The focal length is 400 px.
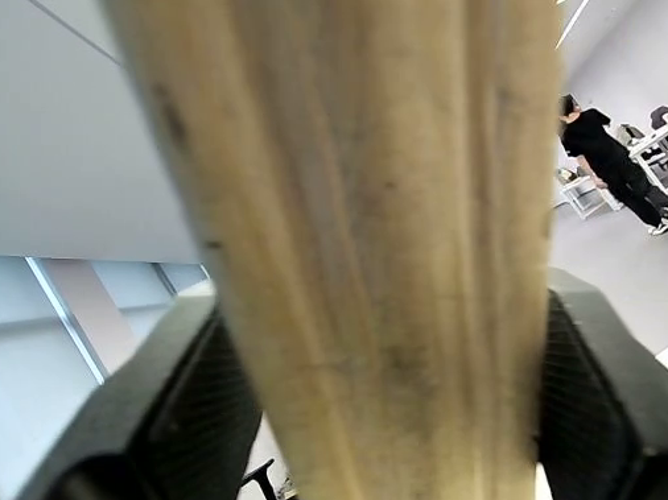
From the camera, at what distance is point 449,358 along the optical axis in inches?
2.29

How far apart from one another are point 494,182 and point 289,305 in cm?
3.2

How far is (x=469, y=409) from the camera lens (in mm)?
62

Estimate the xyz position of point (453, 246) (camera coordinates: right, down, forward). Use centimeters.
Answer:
(1.6, -0.1, 5.2)

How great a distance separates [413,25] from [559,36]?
0.018 metres

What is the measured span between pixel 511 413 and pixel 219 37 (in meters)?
0.066

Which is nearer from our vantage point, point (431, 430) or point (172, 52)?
point (172, 52)

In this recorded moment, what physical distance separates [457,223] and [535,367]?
0.093 feet

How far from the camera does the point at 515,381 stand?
0.060m

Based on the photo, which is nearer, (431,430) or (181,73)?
(181,73)

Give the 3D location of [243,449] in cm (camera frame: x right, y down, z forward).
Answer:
(-1.6, 3.6, 7.5)

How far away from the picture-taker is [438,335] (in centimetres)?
5.7

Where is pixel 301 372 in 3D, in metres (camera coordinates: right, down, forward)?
(-0.005, 0.018, 0.061)

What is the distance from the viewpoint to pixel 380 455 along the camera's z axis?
0.067 metres

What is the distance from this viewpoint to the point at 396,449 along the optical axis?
0.217ft

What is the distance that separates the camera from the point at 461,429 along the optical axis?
0.064 metres

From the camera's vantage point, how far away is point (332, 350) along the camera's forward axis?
59mm

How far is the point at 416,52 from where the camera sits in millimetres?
40
